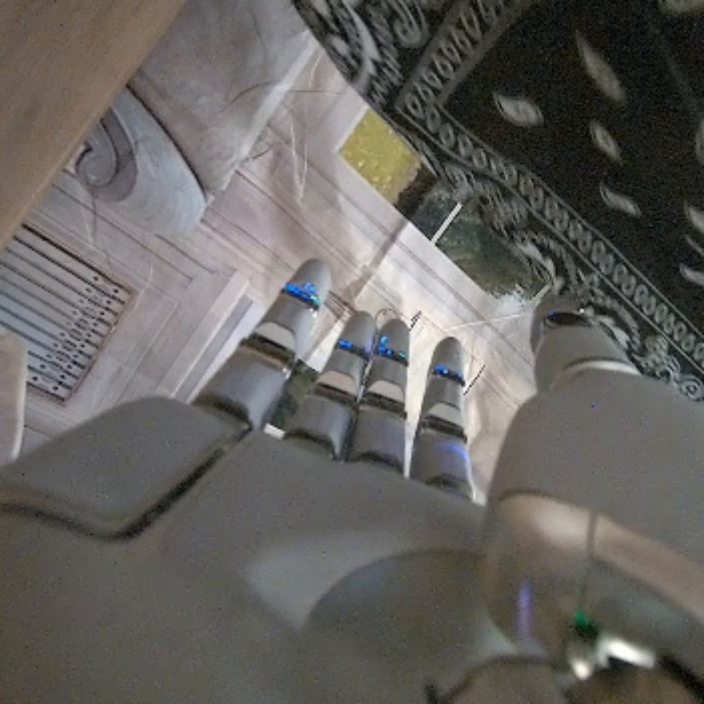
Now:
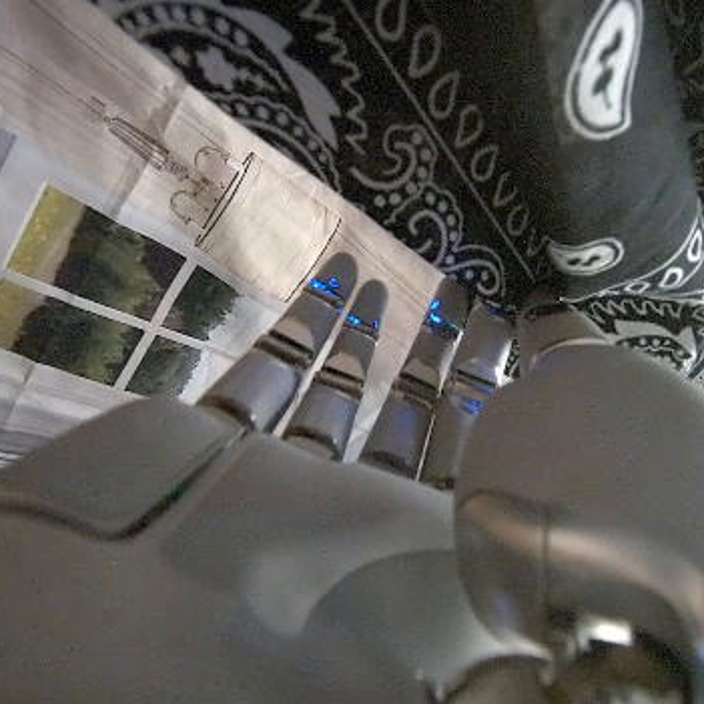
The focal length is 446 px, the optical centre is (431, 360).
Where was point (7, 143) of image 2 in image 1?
[246, 306]
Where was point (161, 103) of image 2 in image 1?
[358, 275]
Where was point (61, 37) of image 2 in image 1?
[299, 233]
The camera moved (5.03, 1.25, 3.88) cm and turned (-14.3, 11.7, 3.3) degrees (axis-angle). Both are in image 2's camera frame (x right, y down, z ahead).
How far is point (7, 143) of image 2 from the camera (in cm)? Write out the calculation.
Match in image 1: (246, 306)
Lens distortion: small, but non-square pixels can throw off triangulation
Depth by eye ≈ 36.1 cm
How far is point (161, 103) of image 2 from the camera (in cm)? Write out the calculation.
Match in image 1: (358, 275)
Lens distortion: small, but non-square pixels can throw off triangulation
Depth by eye ≈ 37.8 cm
